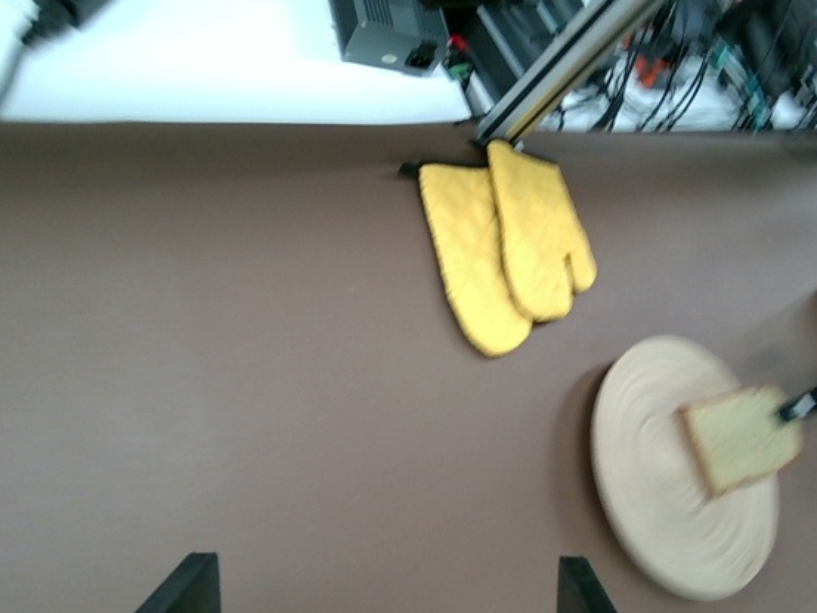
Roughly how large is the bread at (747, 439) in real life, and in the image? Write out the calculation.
Actual size ≈ 10.6 cm
Endpoints: (729, 393), (762, 476)
Size in the image = √((762 − 729)² + (476 − 393)²) = 89 px
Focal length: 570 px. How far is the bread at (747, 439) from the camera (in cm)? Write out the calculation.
Distance = focal length × actual size / size in the image = 570 × 10.6 / 89 = 67.9 cm
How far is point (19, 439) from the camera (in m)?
0.401
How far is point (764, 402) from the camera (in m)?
0.732
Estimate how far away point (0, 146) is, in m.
0.453
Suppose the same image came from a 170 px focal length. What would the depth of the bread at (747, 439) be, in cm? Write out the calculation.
Distance = focal length × actual size / size in the image = 170 × 10.6 / 89 = 20.2 cm
